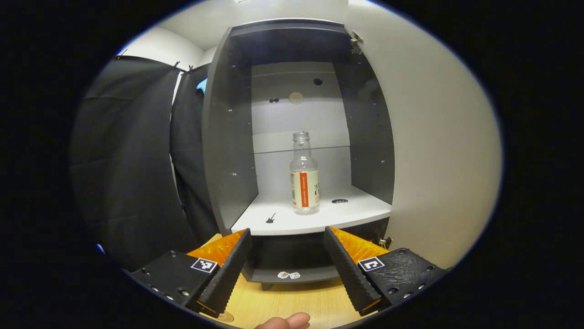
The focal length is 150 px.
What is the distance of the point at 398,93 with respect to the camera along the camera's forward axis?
0.17m

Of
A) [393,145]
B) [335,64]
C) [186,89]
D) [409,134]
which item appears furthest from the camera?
[186,89]

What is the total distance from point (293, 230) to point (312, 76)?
581 millimetres

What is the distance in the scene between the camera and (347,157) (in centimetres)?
48.2

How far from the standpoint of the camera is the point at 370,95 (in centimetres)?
28.0

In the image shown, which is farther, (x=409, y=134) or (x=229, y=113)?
(x=229, y=113)

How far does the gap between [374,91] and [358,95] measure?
9.1 centimetres

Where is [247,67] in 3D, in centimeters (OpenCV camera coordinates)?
(-16.1, -40.6, 39.1)

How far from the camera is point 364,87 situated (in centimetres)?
29.5

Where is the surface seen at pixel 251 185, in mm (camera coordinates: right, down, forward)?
(-120, 67, 413)

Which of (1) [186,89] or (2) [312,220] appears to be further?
(1) [186,89]

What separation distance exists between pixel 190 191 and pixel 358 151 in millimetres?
864

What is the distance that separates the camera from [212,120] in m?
0.21

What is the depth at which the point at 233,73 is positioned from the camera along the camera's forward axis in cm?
27.6

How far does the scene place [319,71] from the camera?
46.0 centimetres

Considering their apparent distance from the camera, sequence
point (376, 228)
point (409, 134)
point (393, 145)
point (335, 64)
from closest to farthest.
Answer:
point (409, 134), point (393, 145), point (376, 228), point (335, 64)

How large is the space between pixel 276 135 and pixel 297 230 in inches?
13.89

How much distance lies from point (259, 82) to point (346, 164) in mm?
478

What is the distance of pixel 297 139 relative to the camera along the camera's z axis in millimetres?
295

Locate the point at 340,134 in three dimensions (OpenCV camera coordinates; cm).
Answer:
(16.9, -12.6, 47.5)

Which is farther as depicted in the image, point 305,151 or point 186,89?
point 186,89

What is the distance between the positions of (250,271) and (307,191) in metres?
0.28

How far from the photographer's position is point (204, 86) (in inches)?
25.85
